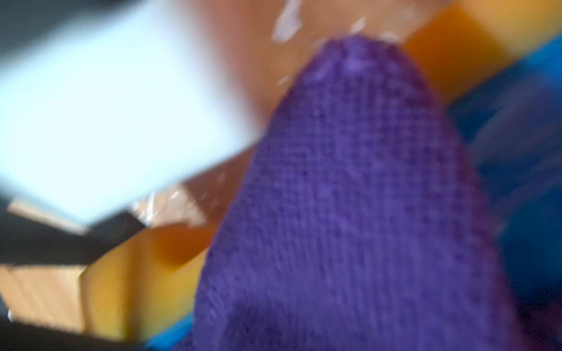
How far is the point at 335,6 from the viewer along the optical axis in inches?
5.59

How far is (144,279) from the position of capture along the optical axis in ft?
0.353

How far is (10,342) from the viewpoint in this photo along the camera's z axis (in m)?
0.089

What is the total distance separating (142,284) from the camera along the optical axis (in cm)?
10.8

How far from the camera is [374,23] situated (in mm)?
138

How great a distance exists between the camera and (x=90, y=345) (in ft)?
0.340

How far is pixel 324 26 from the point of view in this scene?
0.473 feet
